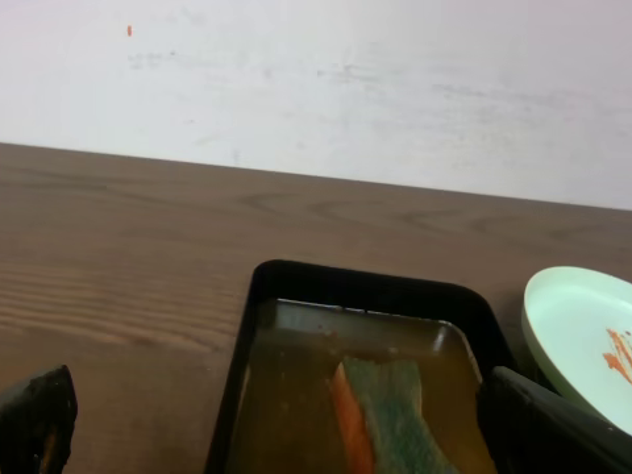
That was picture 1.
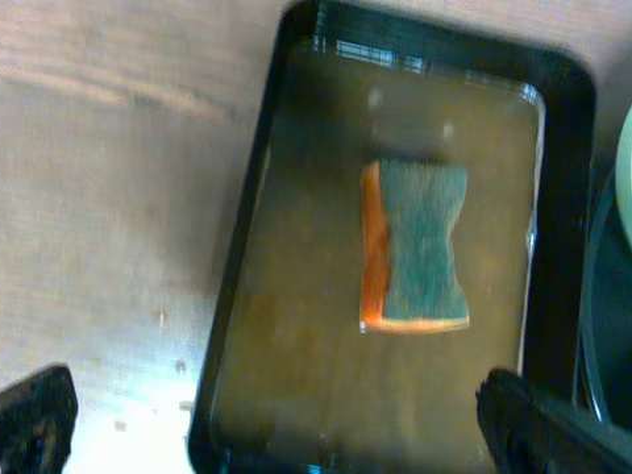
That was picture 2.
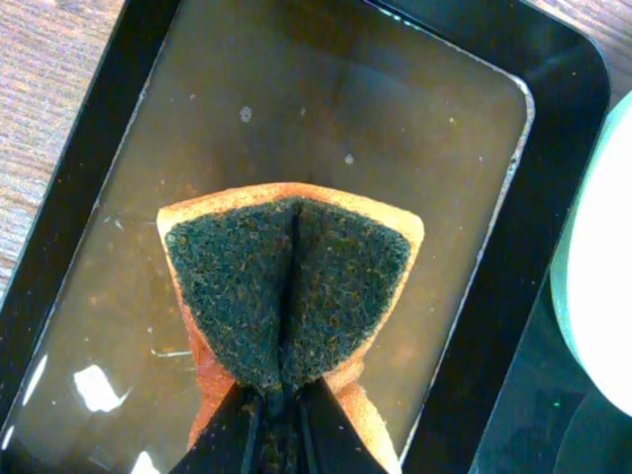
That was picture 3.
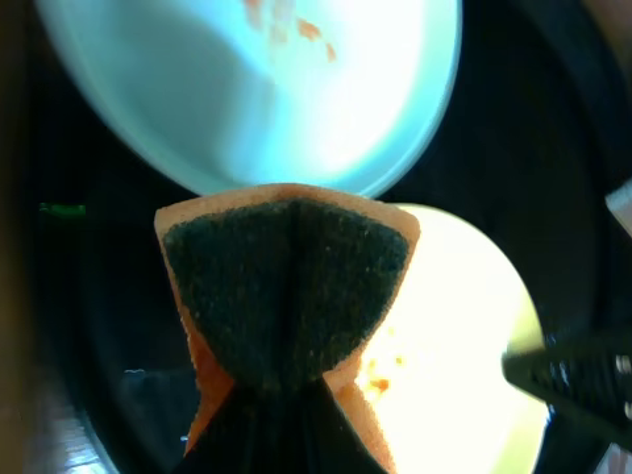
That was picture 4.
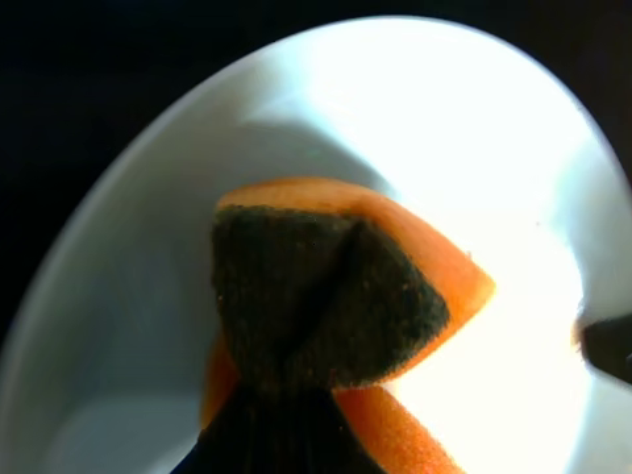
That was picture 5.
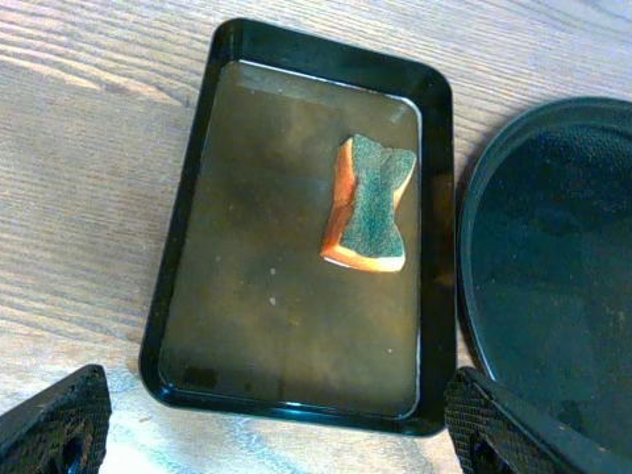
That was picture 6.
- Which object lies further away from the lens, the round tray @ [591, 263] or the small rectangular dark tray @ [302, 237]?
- The round tray
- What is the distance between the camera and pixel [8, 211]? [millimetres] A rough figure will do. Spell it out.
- Two hundred fifty-nine millimetres
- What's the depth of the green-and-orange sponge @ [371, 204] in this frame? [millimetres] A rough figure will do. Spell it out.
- Three hundred four millimetres
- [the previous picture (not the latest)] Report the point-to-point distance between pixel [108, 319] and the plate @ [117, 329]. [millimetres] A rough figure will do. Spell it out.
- Three millimetres
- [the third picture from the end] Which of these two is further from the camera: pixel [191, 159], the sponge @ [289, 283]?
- Pixel [191, 159]
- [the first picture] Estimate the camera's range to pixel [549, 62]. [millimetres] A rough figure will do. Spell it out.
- Five hundred forty millimetres
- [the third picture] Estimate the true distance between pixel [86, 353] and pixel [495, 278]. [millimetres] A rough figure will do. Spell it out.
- One hundred eighty-three millimetres
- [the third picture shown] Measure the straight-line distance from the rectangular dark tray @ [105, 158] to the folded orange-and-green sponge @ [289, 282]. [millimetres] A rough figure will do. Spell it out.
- One hundred nineteen millimetres
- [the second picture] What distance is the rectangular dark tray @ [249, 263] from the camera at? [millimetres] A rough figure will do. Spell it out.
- Two hundred forty-eight millimetres
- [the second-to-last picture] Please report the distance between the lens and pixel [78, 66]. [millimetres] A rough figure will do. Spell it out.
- Seventy-eight millimetres
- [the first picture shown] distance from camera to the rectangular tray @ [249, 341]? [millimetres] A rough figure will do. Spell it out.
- Three hundred seventeen millimetres
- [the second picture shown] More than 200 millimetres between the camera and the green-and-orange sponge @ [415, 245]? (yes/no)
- Yes
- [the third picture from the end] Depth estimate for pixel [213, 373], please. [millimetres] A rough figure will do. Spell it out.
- Eighty-four millimetres
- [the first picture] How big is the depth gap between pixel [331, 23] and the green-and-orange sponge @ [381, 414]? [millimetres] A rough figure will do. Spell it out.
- Two hundred thirty-eight millimetres
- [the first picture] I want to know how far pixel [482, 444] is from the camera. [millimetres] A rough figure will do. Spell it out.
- Two hundred eighty millimetres
